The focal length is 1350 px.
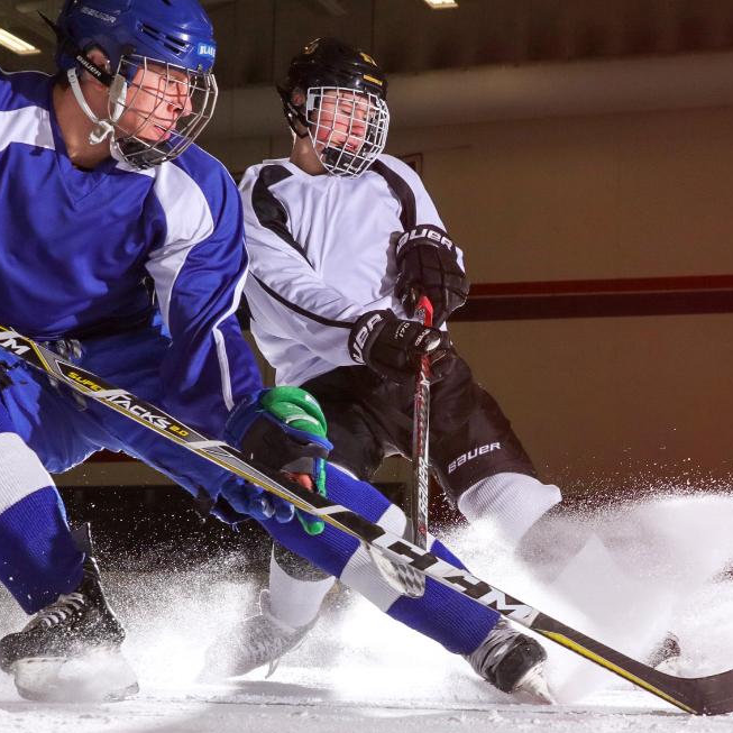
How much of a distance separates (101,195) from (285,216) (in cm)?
91

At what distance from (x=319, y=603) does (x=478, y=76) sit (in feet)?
21.5

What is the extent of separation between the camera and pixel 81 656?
70.6 inches

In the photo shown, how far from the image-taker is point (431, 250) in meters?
3.03

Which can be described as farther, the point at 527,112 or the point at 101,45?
the point at 527,112

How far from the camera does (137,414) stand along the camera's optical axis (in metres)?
2.06

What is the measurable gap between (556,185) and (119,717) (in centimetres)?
807

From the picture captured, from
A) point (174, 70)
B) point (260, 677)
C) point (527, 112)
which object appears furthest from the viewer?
point (527, 112)

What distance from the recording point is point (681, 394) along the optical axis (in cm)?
882

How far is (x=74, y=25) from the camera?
217 cm

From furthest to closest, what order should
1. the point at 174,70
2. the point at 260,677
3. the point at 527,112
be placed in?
the point at 527,112
the point at 260,677
the point at 174,70

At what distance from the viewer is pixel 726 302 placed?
8.79 metres

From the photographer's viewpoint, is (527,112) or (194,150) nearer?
(194,150)

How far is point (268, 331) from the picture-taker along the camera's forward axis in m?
3.08

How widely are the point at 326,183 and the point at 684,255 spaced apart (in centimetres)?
620

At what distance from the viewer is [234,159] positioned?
10.2 metres

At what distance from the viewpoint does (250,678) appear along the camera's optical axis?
9.03 feet

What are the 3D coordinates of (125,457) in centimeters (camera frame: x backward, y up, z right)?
(-991, -67, -178)

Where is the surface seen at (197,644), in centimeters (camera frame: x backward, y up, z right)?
(-299, -62, -38)

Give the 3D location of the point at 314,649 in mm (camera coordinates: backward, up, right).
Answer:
(-3296, -695, -127)

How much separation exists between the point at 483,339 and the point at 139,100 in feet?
24.3

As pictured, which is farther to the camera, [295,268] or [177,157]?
[295,268]

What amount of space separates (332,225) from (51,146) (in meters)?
1.01
